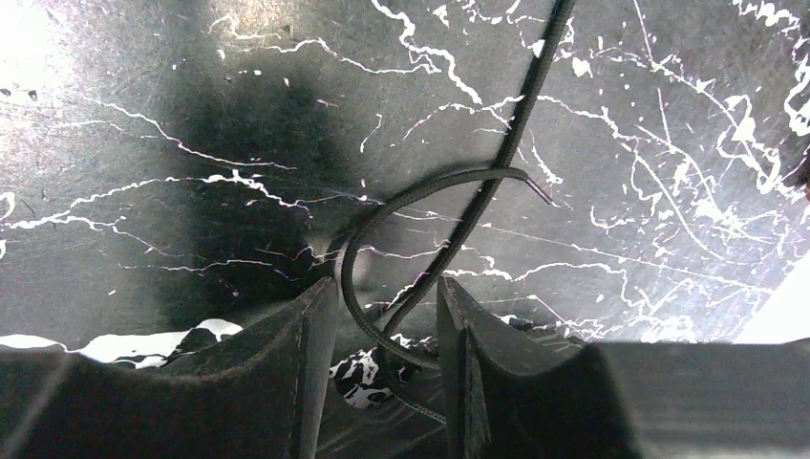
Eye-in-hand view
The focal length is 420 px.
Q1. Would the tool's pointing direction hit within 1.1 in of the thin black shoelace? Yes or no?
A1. no

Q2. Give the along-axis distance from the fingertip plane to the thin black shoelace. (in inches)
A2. Something like 1.4 in.

